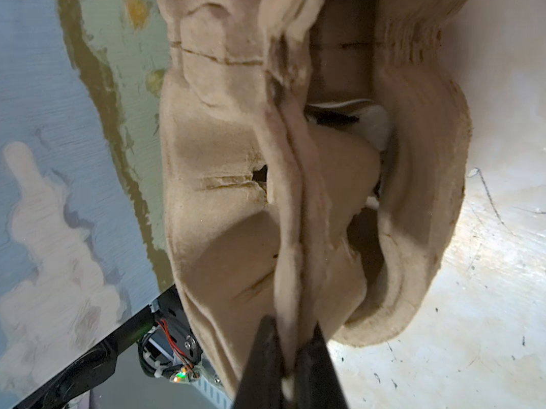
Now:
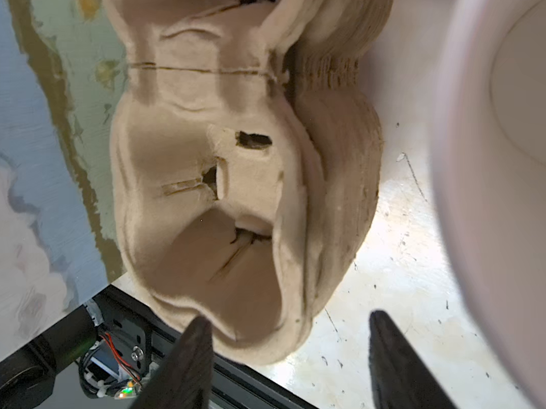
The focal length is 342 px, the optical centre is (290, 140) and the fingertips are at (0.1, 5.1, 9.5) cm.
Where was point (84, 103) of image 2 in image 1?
[134, 114]
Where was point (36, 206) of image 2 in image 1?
[90, 220]
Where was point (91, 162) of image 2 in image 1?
[142, 174]
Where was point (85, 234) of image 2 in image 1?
[137, 246]
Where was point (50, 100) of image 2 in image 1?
[101, 114]
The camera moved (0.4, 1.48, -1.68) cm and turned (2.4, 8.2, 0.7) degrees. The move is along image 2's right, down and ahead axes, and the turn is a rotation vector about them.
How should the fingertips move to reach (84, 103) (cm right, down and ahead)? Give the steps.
Match in image 1: (134, 114)
Lens distortion: small
Without the rotation = (134, 114) rotated by (-2.4, -8.2, -0.7) degrees = (70, 129)
Shift in y = 129 − 103 = 26 px
Pixels from centre = 129 − 140 = -11 px
Depth = (focal length × move down − pixels from centre × move ahead) / shift = (342 × 1.48 − (-11) × (-1.68)) / 26 = (506.16 − 18.48) / 26 = 487.68 / 26 = 18.8 cm
Right of the camera = (x − centre x) × depth / focal length = (84 − 290) × 18.8 / 342 = -11.3 cm
Down from the camera = (y − centre y) × depth / focal length = (103 − 140) × 18.8 / 342 = -2.0 cm
Offset = (right, down, depth) − fingertips = (-11.3, -2.0, 18.8) − (0.1, 5.1, 9.5) = (-11.4, -7.1, 9.3) cm
If I closed now, would that point be between the fingertips? no
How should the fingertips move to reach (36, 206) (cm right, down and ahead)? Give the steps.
Match in image 1: (90, 220)
Lens distortion: small
Without the rotation = (90, 220) rotated by (-2.4, -8.2, -0.7) degrees = (16, 248)
Shift in y = 248 − 206 = 42 px
Pixels from centre = 248 − 140 = 108 px
Depth = (focal length × move down − pixels from centre × move ahead) / shift = (342 × 1.48 − 108 × (-1.68)) / 42 = (506.16 − (-181.44)) / 42 = 687.6 / 42 = 16.4 cm
Right of the camera ≈ -12.2 cm
Down from the camera ≈ 3.0 cm
Offset = (right, down, depth) − fingertips = (-12.2, 3.0, 16.4) − (0.1, 5.1, 9.5) = (-12.3, -2.1, 6.9) cm
If I closed now, would that point be between the fingertips? no
